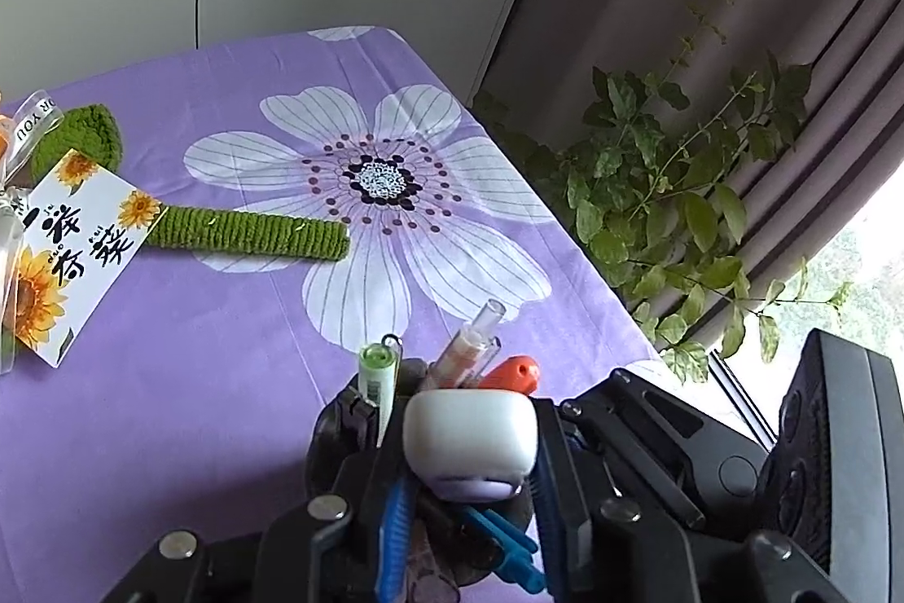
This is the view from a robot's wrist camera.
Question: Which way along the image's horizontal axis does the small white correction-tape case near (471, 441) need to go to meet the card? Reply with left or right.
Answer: Left.

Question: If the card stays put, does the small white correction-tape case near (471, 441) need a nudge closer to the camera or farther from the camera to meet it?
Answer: Farther.

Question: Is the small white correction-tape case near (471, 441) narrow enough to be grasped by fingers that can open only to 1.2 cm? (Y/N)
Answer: N.

